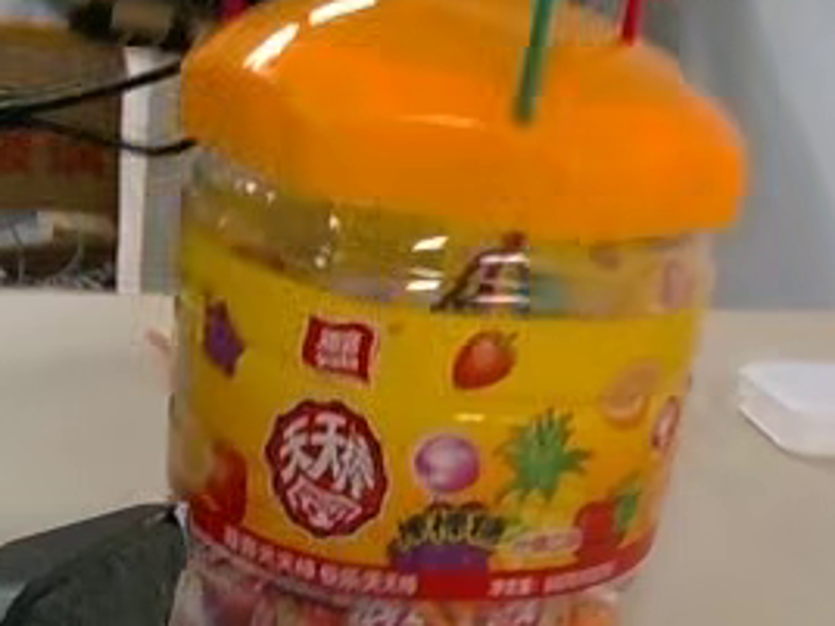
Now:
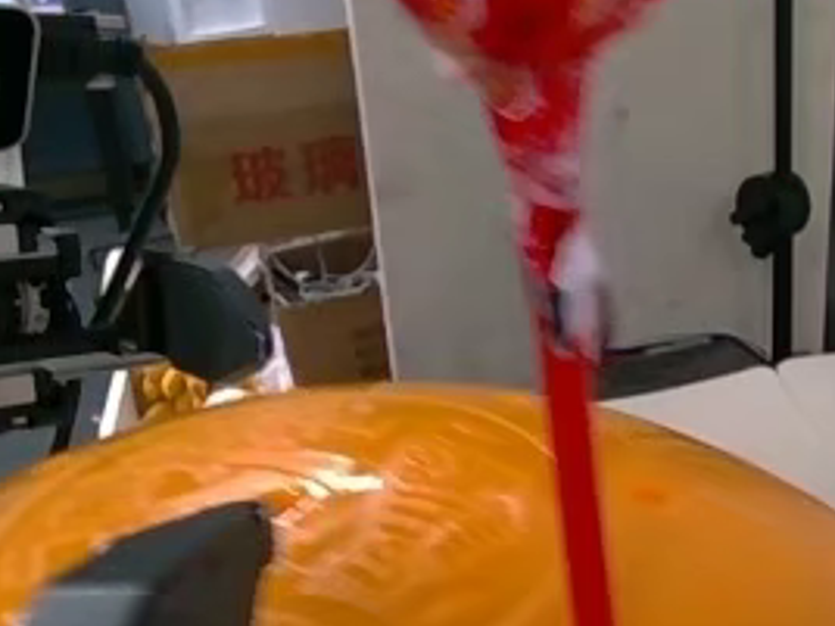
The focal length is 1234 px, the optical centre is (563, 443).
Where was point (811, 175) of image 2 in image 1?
hidden
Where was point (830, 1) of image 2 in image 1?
hidden
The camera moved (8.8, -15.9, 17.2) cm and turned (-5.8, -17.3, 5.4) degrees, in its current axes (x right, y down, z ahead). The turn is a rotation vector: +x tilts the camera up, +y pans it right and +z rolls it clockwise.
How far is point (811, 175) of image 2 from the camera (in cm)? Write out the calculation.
In image 1: hidden, so can't triangulate
Depth by eye ≈ 114.1 cm
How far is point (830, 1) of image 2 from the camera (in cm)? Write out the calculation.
In image 1: hidden, so can't triangulate
Depth by eye ≈ 105.8 cm
